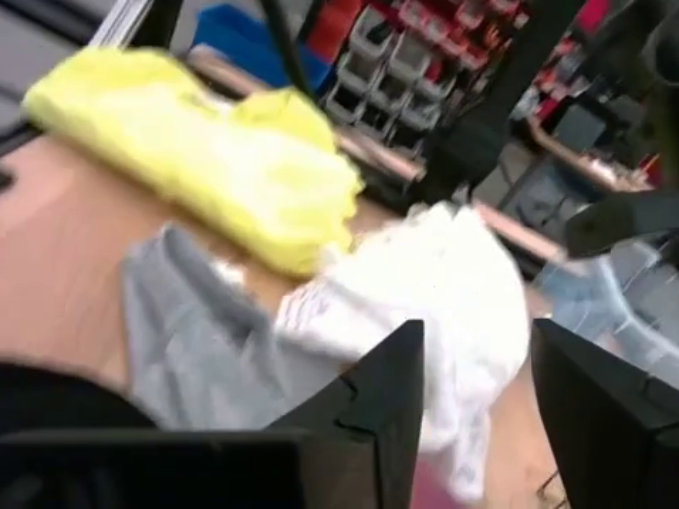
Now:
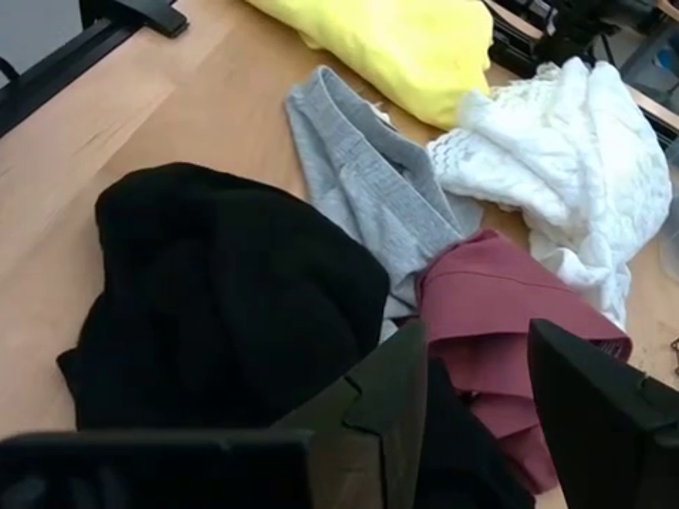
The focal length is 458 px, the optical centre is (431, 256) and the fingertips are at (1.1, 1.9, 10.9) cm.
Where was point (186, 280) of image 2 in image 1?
out of view
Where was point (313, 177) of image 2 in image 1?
[137, 348]
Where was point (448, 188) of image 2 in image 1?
[300, 345]
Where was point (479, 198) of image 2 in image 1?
[332, 356]
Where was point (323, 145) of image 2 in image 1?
[155, 312]
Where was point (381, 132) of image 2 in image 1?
[222, 297]
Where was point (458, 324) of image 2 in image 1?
out of view
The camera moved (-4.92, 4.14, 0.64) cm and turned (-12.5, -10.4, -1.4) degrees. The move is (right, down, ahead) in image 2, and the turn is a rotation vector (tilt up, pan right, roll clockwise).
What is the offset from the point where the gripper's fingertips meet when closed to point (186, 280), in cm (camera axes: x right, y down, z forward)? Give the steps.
Same point in image 1: out of view, so can't triangulate
Estimated depth ≈ 19.1 cm
Right of the camera = (x - centre x) × depth / focal length = (186 - 431) × 19.1 / 458 = -10.2 cm
Down from the camera = (y - centre y) × depth / focal length = (280 - 256) × 19.1 / 458 = 1.0 cm
From the fingertips = (right, down, depth) - fingertips = (-10.2, 1.0, 19.1) - (1.1, 1.9, 10.9) = (-11.3, -0.9, 8.2) cm
Between the fingers? no
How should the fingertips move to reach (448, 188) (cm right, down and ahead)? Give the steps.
Same point in image 1: (300, 345)
Lens distortion: small
Corrected for the turn = (300, 345) rotated by (12.5, 10.4, 1.4) degrees = (387, 240)
Parallax in x = 387 - 448 = -61 px
Pixels from centre = 387 - 431 = -44 px
Depth = (focal length × move right - pixels from centre × move ahead) / parallax = (458 × (-4.92) - (-44) × 0.64) / (-61) = (-2253.36 - (-28.16)) / (-61) = -2225.2 / (-61) = 36.5 cm
Right of the camera = (x - centre x) × depth / focal length = (448 - 431) × 36.5 / 458 = 1.4 cm
Down from the camera = (y - centre y) × depth / focal length = (188 - 256) × 36.5 / 458 = -5.4 cm
From the fingertips = (right, down, depth) - fingertips = (1.4, -5.4, 36.5) - (1.1, 1.9, 10.9) = (0.3, -7.3, 25.6) cm
Between the fingers? no
